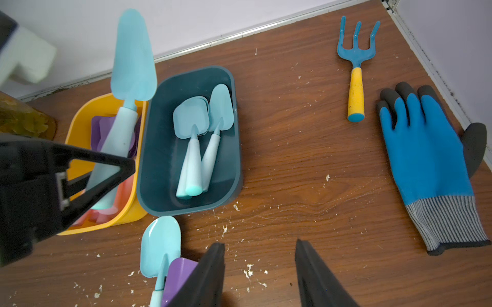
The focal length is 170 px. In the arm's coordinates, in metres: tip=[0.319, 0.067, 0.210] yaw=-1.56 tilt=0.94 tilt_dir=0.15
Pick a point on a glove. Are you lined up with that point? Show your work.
Glove: at (431, 170)
Going straight down, the gripper lands at: (278, 249)
Error right in the image: about 0.230 m
Error up in the image: about 0.099 m
Image right, in the arm's axes = (cos(yaw), sin(yaw)) = (cos(-1.56), sin(-1.56)) = (0.011, -1.000)
Image up, in the arm's axes = (-sin(yaw), cos(yaw)) = (1.000, 0.011)
Move = error right * image right + error up * image up = 0.230 * (0.011, -1.000) + 0.099 * (1.000, 0.011) = (0.102, -0.229) m
Target = tip + move = (0.319, 0.067) + (0.102, -0.229) = (0.421, -0.162) m
Length of the move = sqrt(0.102^2 + (-0.229)^2) = 0.251 m
Lined up (within 0.02 m)? 0.251 >= 0.02, so no
